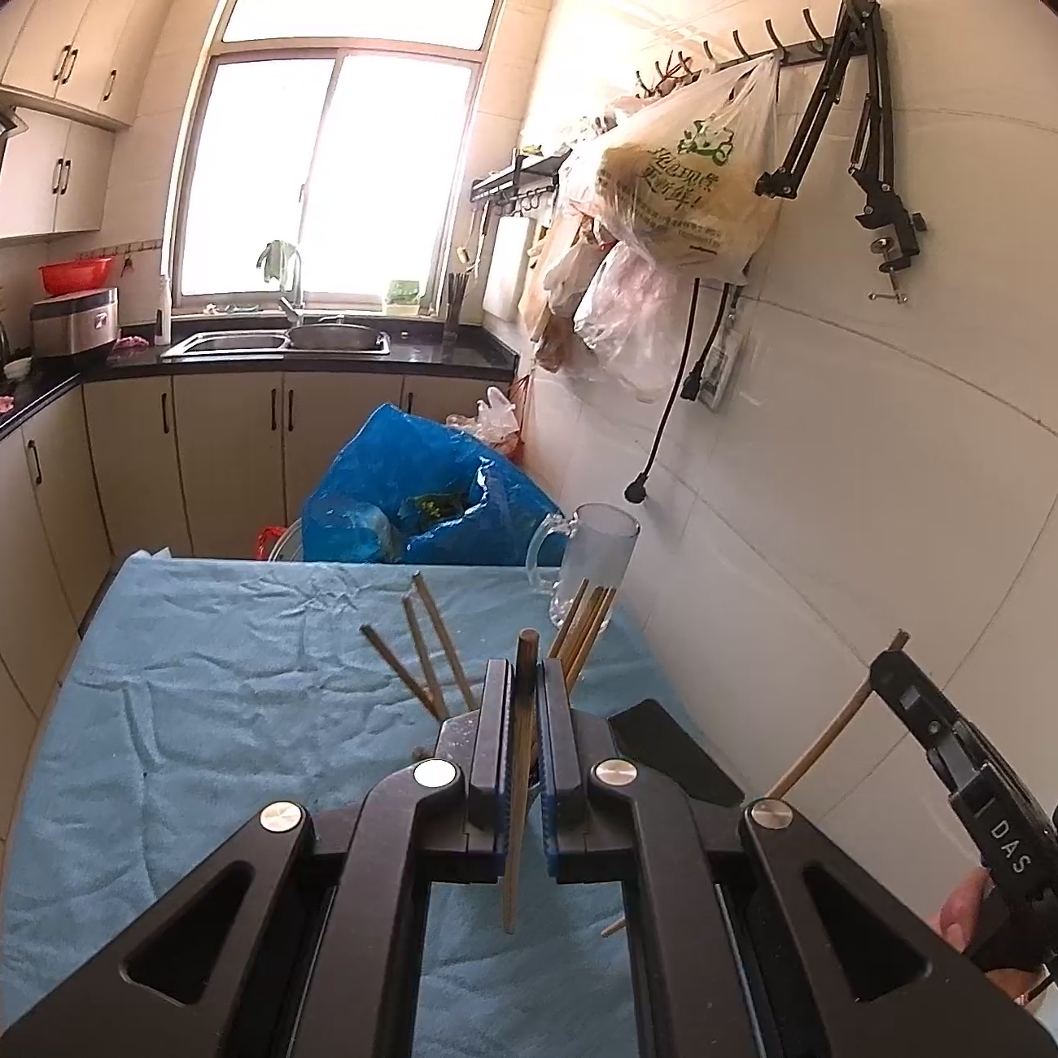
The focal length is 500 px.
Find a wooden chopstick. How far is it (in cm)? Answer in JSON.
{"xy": [455, 666], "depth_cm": 35.3}
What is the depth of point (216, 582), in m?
0.552
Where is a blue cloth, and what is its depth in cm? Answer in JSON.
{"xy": [220, 688], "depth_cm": 42.5}
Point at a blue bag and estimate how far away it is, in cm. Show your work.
Pixel: (414, 490)
Edges: (321, 482), (540, 489)
Size in the image = sqrt((540 - 321)^2 + (489 - 482)^2) = 219 px
Actual size ≈ 39.5 cm
Distance from the camera = focal length * actual size / size in the image = 500 * 39.5 / 219 = 90.2 cm
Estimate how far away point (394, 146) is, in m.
1.454
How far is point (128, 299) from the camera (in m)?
1.329
